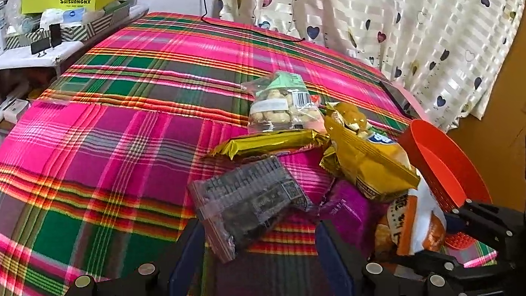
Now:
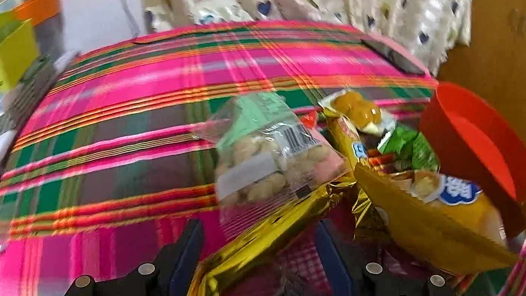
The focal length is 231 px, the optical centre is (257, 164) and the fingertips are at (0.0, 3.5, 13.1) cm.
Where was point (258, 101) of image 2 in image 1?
[288, 75]
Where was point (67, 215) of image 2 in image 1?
[135, 100]
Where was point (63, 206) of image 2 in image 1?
[133, 95]
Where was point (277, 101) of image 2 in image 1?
[299, 78]
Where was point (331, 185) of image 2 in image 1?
[315, 132]
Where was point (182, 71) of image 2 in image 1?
[238, 53]
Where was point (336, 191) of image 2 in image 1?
[317, 137]
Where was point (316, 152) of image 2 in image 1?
[312, 112]
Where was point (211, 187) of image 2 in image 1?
[242, 116]
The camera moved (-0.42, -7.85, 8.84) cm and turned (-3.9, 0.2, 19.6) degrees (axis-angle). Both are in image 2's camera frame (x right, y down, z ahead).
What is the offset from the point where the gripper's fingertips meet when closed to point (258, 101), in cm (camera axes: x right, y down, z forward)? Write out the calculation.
Same point in image 1: (288, 75)
Lens distortion: too large to triangulate
Estimated depth ≈ 13.7 cm
Right of the camera = (x - centre x) · depth / focal length = (258 - 257) · 13.7 / 231 = 0.1 cm
Down from the camera = (y - centre y) · depth / focal length = (101 - 164) · 13.7 / 231 = -3.7 cm
Offset = (right, down, depth) - fingertips = (0.1, -3.7, 13.7) - (0.0, 3.5, 13.1) = (0.1, -7.2, 0.6) cm
Would the fingertips close on that exact spot? no
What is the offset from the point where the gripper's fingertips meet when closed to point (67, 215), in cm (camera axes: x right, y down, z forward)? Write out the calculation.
Same point in image 1: (135, 100)
Lens distortion: too large to triangulate
Estimated depth ≈ 13.8 cm
Right of the camera ≈ -15.6 cm
Down from the camera ≈ 4.1 cm
Offset = (right, down, depth) - fingertips = (-15.6, 4.1, 13.8) - (0.0, 3.5, 13.1) = (-15.6, 0.6, 0.7) cm
Would the fingertips close on that exact spot? no
